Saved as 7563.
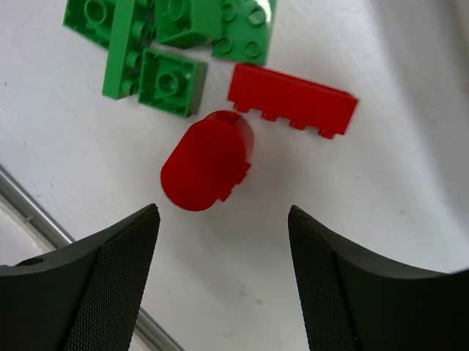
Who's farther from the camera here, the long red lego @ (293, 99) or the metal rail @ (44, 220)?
The metal rail
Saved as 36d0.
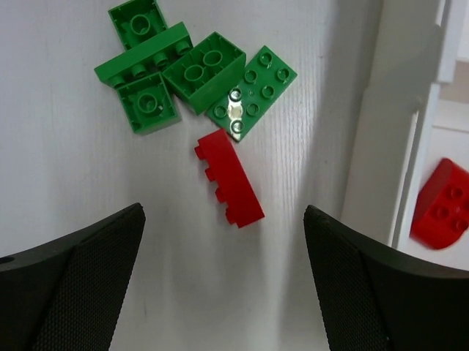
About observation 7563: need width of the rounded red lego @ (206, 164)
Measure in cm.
About 4cm
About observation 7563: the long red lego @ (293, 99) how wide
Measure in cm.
About 2cm
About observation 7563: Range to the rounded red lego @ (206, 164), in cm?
About 17cm
